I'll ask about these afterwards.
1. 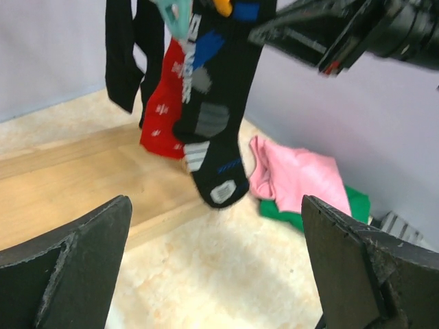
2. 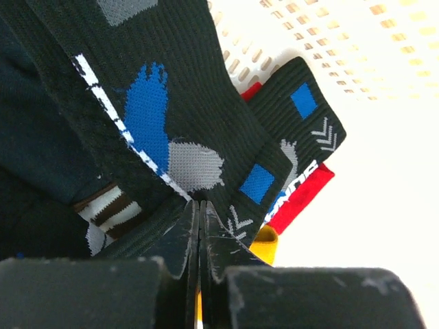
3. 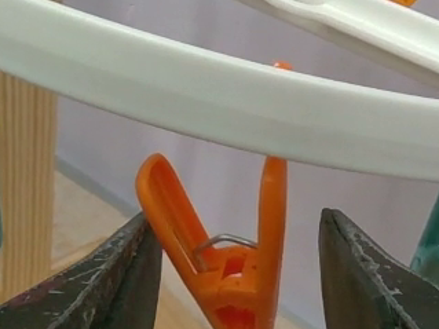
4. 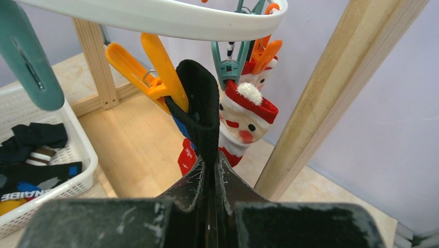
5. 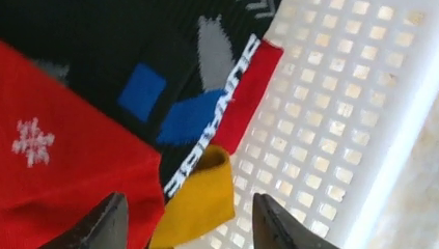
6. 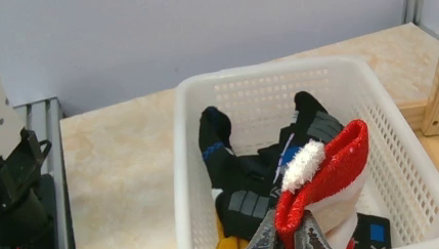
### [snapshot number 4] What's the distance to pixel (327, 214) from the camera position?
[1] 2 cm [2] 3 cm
[2] 3 cm

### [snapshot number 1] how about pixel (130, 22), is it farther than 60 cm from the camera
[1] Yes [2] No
[2] No

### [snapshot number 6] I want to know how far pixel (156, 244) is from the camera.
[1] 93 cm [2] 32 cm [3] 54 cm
[3] 54 cm

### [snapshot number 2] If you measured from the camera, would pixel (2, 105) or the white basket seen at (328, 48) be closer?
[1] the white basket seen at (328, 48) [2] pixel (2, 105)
[2] pixel (2, 105)

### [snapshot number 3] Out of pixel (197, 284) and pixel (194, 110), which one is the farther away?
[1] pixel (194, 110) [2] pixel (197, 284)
[2] pixel (197, 284)

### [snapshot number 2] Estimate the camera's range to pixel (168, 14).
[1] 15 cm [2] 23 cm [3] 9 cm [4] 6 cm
[1] 15 cm

